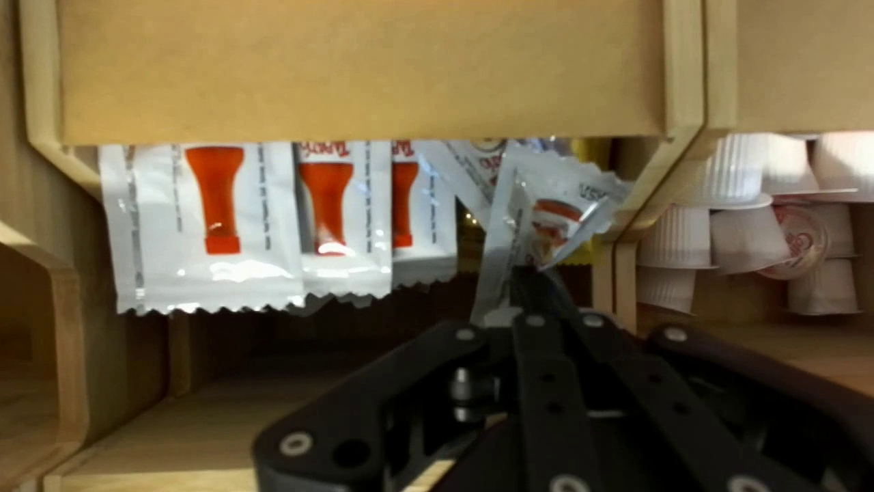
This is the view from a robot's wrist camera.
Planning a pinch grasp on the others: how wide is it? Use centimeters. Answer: Measured across, the others comes to 5.1 cm.
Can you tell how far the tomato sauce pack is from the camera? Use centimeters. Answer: From where the picture was taken, the tomato sauce pack is about 14.4 cm away.
